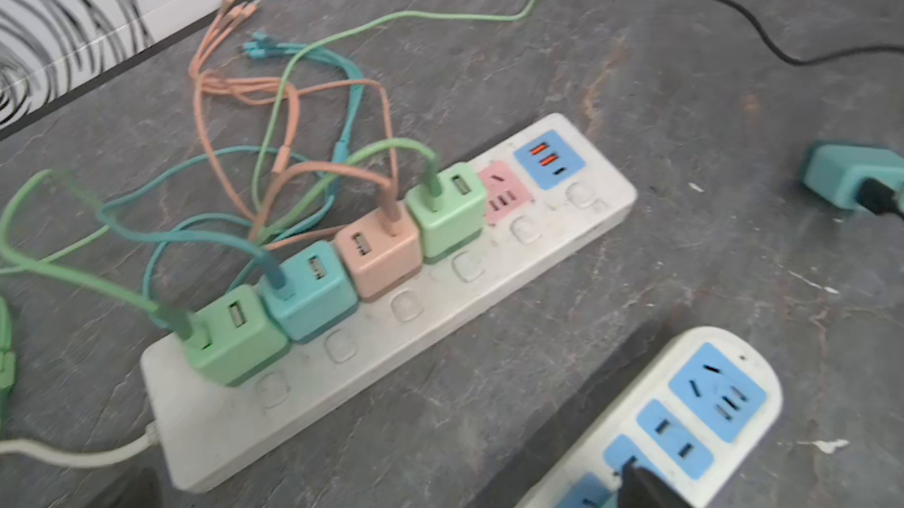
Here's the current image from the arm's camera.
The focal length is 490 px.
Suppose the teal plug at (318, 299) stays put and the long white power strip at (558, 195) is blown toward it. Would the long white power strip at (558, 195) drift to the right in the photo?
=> no
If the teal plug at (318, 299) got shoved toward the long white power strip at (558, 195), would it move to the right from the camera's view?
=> yes
